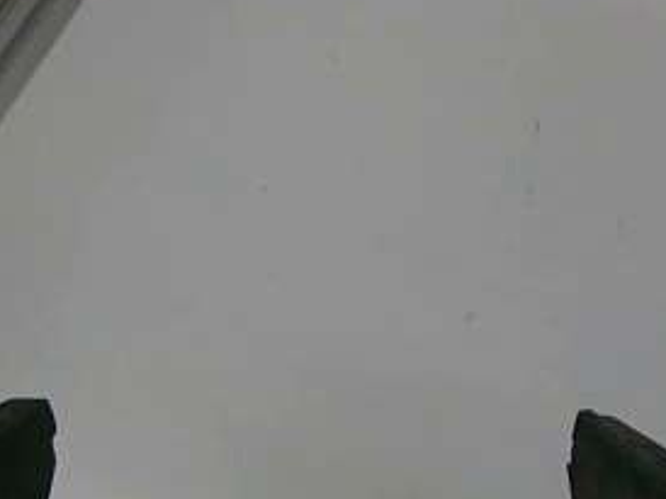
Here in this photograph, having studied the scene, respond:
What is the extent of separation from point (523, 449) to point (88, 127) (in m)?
0.307

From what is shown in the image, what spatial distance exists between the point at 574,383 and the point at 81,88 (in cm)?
33.5

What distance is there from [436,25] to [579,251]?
0.616 ft

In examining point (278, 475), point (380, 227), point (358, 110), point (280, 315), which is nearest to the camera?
point (278, 475)

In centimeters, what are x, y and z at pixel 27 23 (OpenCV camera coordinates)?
(-18.9, -14.0, 60.5)

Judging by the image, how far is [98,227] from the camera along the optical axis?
52.7 cm

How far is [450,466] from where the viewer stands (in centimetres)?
50.5

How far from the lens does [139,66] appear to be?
0.588 metres

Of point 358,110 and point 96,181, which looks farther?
point 358,110

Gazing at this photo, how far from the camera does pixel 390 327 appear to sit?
0.538 metres

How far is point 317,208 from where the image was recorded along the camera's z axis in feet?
1.859

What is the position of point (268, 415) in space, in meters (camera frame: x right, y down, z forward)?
(-0.034, 0.087, 0.495)

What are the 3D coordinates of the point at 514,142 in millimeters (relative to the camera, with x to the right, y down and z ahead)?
(118, -69, 629)

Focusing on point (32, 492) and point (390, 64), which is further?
point (390, 64)

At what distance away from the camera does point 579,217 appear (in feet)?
2.002

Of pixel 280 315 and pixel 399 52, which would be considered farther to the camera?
pixel 399 52

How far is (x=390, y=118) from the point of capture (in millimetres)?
613

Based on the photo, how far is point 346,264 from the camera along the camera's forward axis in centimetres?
55.2

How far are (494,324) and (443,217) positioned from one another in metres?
0.074

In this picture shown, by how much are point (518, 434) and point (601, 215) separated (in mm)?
170

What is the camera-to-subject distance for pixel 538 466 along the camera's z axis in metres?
0.516

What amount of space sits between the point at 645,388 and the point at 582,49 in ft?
0.847

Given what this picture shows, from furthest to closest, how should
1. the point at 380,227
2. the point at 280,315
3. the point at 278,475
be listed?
the point at 380,227 > the point at 280,315 > the point at 278,475
